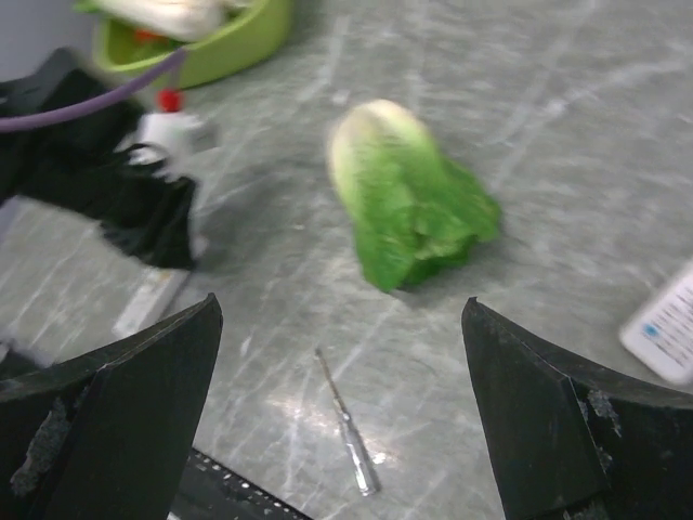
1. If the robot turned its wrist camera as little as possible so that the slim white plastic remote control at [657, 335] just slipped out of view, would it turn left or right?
Left.
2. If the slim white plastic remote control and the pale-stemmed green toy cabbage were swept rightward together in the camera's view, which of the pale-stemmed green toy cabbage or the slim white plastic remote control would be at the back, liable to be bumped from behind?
The pale-stemmed green toy cabbage.
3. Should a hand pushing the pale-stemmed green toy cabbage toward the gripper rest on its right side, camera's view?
Yes.
